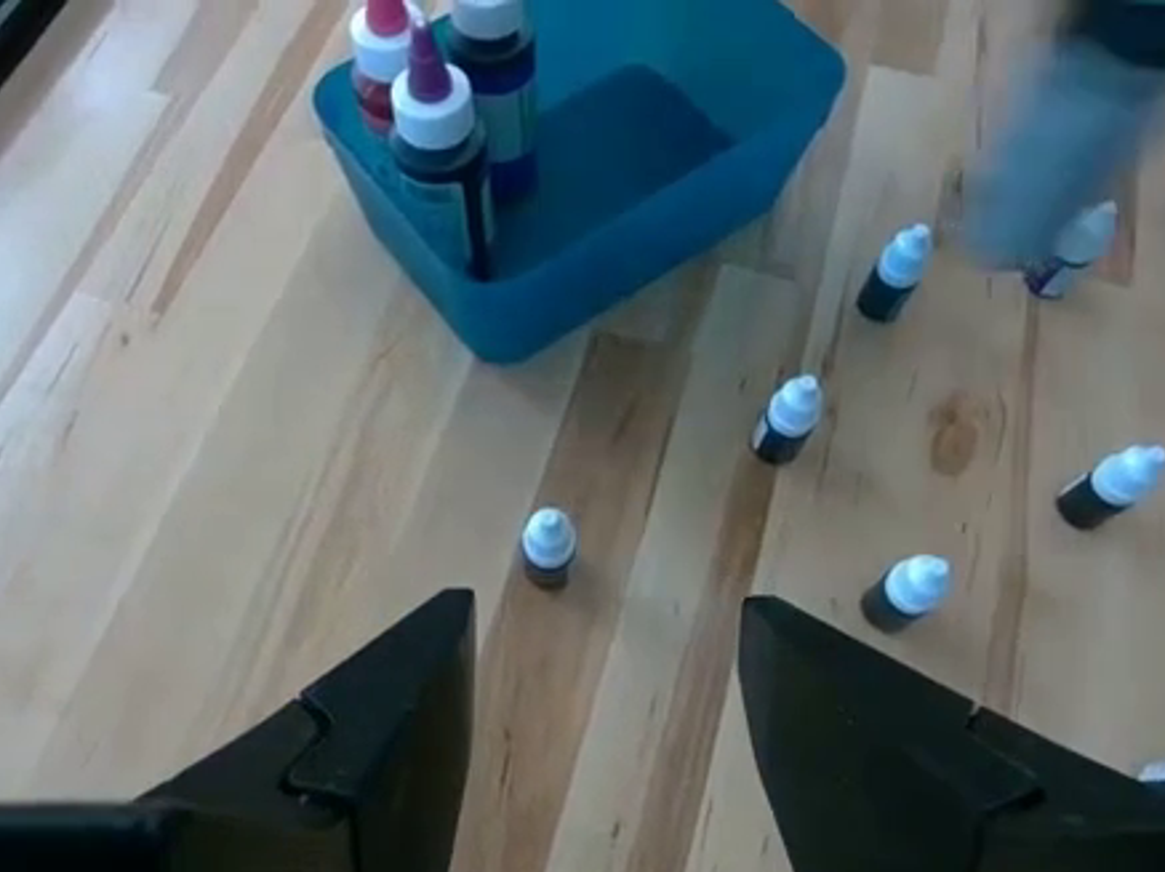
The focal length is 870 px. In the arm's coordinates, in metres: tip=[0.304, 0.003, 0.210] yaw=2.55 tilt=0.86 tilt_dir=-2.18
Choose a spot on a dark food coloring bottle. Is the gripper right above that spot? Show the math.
Dark food coloring bottle: at (1121, 481)
Going straight down, the gripper lands at: (563, 844)
Offset right in the image ≈ 0.197 m
Offset up in the image ≈ 0.114 m
Image right, in the arm's axes = (cos(yaw), sin(yaw)) = (cos(2.55), sin(2.55)) = (-0.830, 0.558)
Image up, in the arm's axes = (-sin(yaw), cos(yaw)) = (-0.558, -0.830)
Move = offset right × image right + offset up × image up = 0.197 × (-0.830, 0.558) + 0.114 × (-0.558, -0.830) = (-0.227, 0.015) m
New position = tip + move = (0.304, 0.003) + (-0.227, 0.015) = (0.077, 0.018) m
Length of the move = √((-0.227)² + 0.015²) = 0.227 m
Lined up (within 0.02 m)? 0.227 ≥ 0.02, so no
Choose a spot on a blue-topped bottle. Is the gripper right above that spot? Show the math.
Blue-topped bottle: at (475, 49)
Going straight down, the gripper lands at: (563, 844)
Offset right in the image ≈ -0.035 m
Offset up in the image ≈ 0.267 m
Image right, in the arm's axes = (cos(yaw), sin(yaw)) = (cos(2.55), sin(2.55)) = (-0.830, 0.558)
Image up, in the arm's axes = (-sin(yaw), cos(yaw)) = (-0.558, -0.830)
Move = offset right × image right + offset up × image up = -0.035 × (-0.830, 0.558) + 0.267 × (-0.558, -0.830) = (-0.120, -0.241) m
New position = tip + move = (0.304, 0.003) + (-0.120, -0.241) = (0.184, -0.238) m
Length of the move = √((-0.120)² + (-0.241)²) = 0.269 m
Lined up (within 0.02 m)? 0.269 ≥ 0.02, so no
